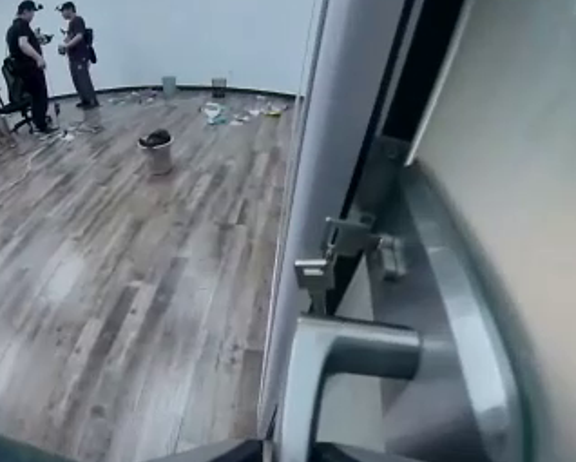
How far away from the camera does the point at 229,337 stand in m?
1.113

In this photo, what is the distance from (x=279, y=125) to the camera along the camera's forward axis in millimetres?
3172

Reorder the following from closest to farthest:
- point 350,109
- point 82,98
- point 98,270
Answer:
1. point 350,109
2. point 98,270
3. point 82,98

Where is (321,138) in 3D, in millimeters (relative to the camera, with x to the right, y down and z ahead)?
(21, -59, 175)

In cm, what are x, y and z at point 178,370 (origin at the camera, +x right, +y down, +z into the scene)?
(-46.1, 55.5, 98.0)

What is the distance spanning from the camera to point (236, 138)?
9.088ft

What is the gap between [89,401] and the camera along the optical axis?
83.1 cm

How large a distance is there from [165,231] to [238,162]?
1021mm

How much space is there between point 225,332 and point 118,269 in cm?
72.9

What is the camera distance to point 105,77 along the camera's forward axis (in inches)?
142.05

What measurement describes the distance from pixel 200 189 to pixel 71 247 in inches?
37.22

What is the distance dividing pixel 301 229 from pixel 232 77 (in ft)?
14.021

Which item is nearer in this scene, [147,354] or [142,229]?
[147,354]

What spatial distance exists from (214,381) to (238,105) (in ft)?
11.214

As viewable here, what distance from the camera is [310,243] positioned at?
216 millimetres

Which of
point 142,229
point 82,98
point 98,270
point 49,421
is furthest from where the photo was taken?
point 82,98

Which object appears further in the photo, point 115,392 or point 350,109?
point 115,392

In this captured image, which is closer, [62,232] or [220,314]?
[220,314]

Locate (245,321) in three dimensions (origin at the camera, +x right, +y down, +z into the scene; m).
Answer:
(-0.195, 0.402, 1.176)

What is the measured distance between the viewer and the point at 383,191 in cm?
16.9

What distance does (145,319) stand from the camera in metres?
1.142

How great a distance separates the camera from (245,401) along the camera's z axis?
913 millimetres

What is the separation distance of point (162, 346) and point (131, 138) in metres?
2.312
